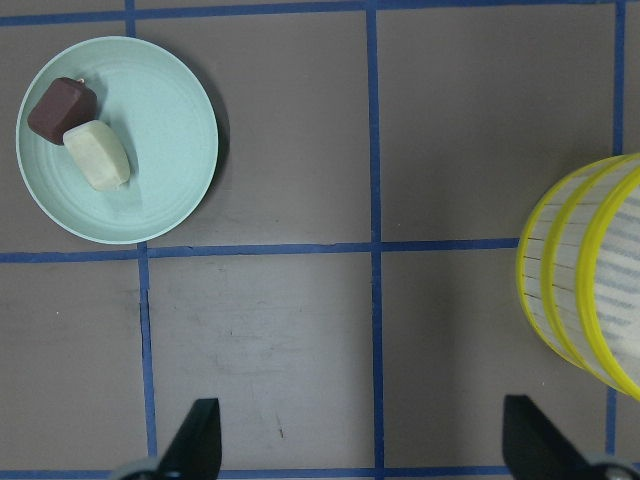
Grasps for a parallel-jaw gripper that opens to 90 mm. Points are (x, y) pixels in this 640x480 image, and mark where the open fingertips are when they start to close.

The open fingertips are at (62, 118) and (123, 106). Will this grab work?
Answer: No

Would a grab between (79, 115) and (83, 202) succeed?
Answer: No

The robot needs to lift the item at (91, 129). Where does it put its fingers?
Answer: [[91, 201], [112, 112]]

